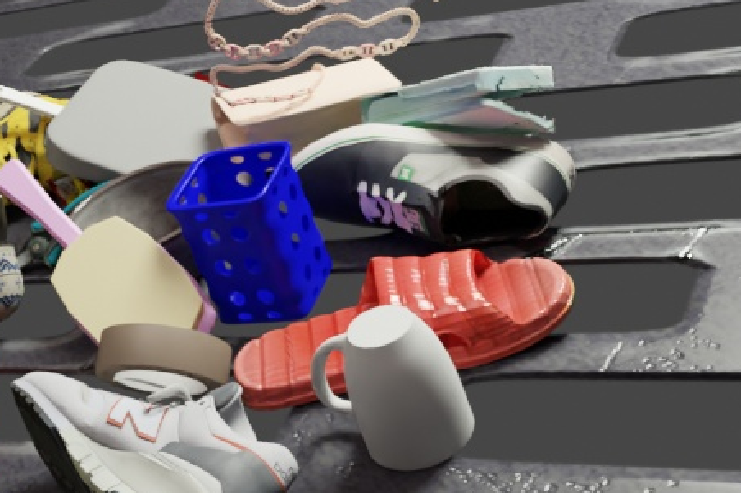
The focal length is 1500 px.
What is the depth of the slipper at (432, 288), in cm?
105.3
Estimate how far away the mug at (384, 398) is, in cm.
96.9
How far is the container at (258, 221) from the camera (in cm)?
115.8
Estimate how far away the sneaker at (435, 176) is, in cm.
115.5
